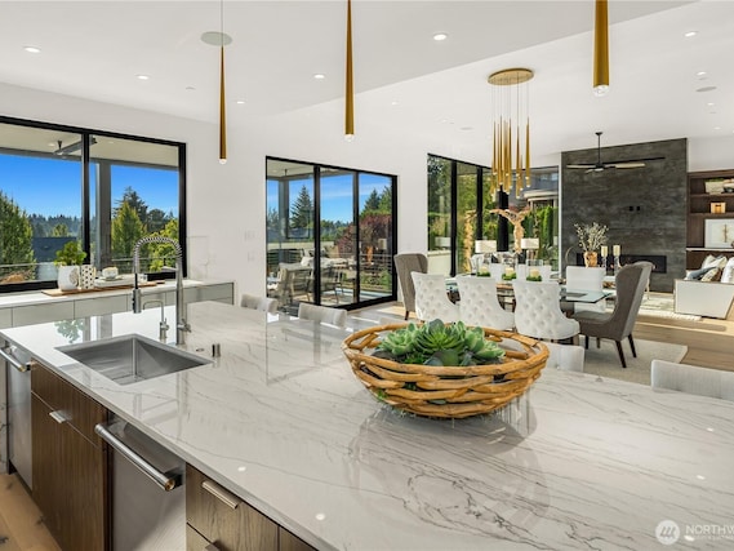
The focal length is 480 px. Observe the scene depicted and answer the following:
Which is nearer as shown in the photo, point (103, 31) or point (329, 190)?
point (103, 31)

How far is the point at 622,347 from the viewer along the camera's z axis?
5.02 meters

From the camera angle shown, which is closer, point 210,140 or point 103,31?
point 103,31

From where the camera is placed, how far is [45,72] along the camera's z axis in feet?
12.5

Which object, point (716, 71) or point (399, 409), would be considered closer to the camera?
point (399, 409)

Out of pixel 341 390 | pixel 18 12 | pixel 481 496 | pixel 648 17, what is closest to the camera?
pixel 481 496

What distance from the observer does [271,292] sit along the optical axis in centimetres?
643

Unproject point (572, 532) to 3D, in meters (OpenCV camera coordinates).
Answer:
(0.33, 0.41, 0.77)

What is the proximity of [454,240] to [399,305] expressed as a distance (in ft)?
7.29

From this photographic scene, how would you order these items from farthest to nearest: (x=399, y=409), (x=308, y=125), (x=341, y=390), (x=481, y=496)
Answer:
(x=308, y=125) > (x=341, y=390) > (x=399, y=409) > (x=481, y=496)

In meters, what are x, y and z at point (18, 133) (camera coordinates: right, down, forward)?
(-3.09, -1.26, 4.27)

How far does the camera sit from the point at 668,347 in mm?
5294

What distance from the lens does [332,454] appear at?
1045mm

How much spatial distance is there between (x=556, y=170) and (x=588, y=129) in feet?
8.84

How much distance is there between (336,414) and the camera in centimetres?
128

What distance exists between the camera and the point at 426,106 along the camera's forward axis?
6.32 metres

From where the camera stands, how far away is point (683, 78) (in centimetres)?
542

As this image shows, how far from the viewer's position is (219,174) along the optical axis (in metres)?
5.70

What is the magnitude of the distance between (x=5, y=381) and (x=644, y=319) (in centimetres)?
733

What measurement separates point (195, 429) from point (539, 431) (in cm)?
84

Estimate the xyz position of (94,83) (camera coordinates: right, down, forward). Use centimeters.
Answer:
(-231, -163, 408)

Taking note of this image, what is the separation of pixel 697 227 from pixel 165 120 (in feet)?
32.1

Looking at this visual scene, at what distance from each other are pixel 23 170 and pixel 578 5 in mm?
4588
